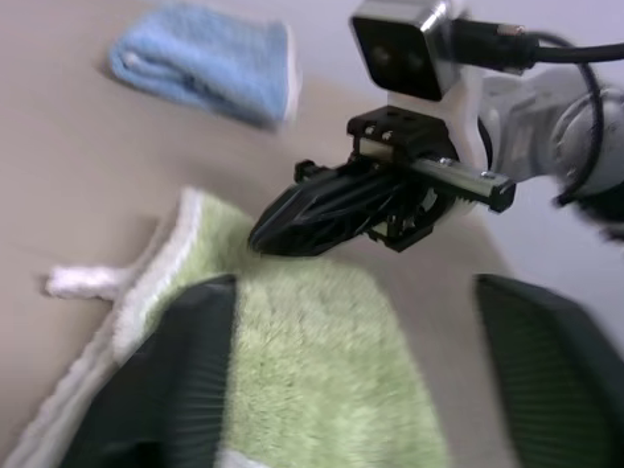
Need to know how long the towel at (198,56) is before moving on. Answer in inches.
It measures roughly 5.7 in.
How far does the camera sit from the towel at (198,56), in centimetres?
Depth: 38.3 cm.
